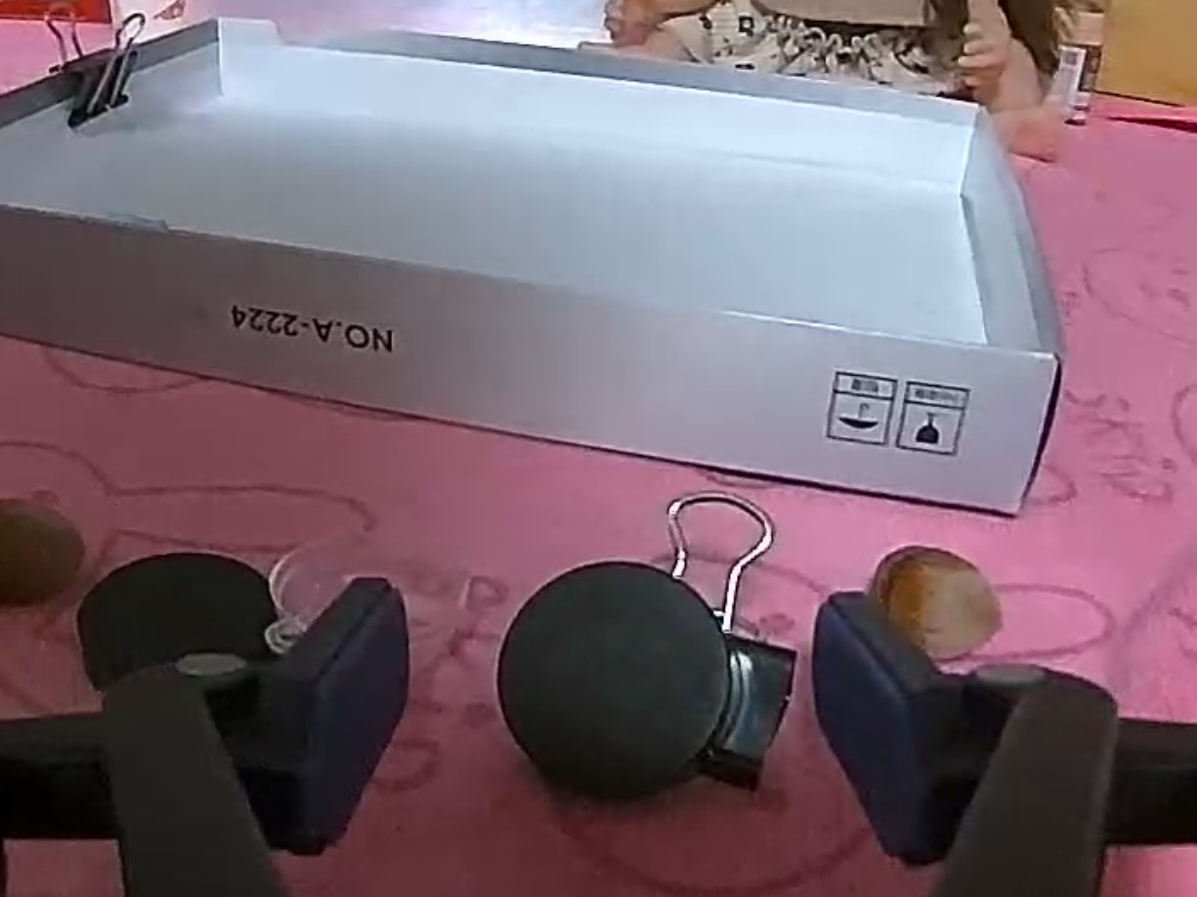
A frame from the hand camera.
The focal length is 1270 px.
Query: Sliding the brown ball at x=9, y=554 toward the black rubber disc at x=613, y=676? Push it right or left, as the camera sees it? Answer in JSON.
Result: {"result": "right"}
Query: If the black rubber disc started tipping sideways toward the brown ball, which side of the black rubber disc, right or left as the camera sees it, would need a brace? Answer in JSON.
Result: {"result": "left"}
